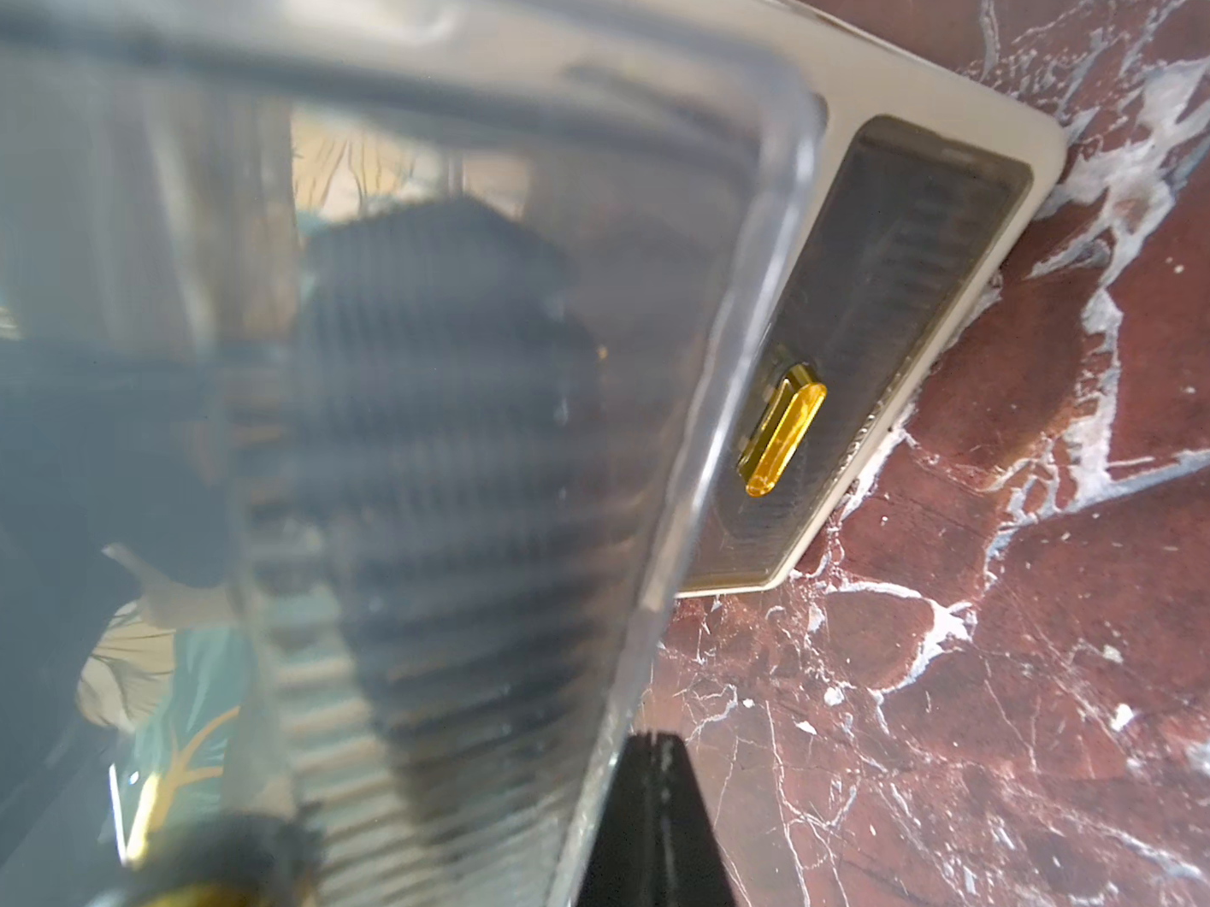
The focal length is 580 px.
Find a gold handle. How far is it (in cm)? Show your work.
Position in the image: (795, 402)
Edge pixels: (747, 493), (812, 370)
Span in pixels = √((812 − 747)² + (493 − 370)²) = 139 px
True span ≈ 4.9 cm
Depth = focal length × true span ÷ span in pixels = 580 × 4.9 ÷ 139 = 20.4 cm
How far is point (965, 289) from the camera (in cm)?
19.2
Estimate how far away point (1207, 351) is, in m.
0.141
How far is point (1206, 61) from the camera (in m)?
0.143
